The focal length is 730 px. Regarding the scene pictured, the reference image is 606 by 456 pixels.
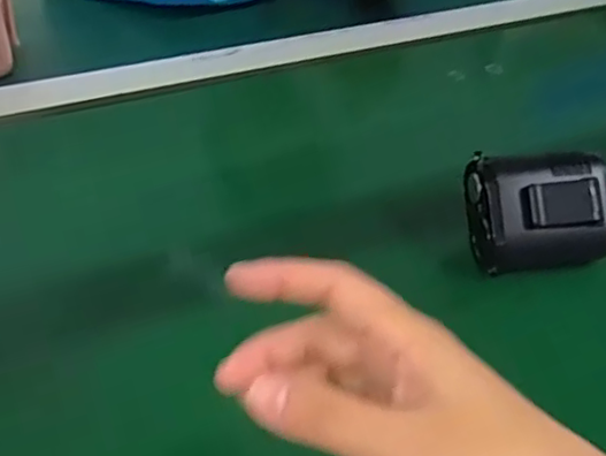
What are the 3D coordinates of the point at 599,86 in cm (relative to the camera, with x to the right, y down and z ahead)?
(47.2, -22.4, 115.5)

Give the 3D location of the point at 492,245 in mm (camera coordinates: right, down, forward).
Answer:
(112, 11, 431)

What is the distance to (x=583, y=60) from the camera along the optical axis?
3.712ft

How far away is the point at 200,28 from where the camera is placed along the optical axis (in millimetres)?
833

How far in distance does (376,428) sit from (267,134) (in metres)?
0.860

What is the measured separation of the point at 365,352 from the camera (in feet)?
0.813

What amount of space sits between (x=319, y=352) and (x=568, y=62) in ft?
3.367

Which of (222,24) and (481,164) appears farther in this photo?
(222,24)

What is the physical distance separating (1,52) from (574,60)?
2.885 feet

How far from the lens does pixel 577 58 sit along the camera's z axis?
1130 mm

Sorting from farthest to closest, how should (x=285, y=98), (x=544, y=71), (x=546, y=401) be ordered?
(x=546, y=401) → (x=544, y=71) → (x=285, y=98)

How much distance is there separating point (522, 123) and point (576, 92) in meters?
0.130

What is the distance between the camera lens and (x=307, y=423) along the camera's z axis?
21.7 cm

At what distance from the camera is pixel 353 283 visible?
0.247 metres

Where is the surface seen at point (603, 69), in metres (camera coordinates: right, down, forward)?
(0.462, -0.244, 1.117)

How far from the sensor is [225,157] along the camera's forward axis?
3.550 feet

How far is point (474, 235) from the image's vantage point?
0.454 metres

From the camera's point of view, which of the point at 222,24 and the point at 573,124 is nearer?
the point at 222,24

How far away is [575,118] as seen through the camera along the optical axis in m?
1.231

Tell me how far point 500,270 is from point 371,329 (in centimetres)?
21.9

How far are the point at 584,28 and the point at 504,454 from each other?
0.996 m

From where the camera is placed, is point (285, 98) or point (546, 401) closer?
point (285, 98)

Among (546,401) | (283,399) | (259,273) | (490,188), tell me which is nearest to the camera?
(283,399)
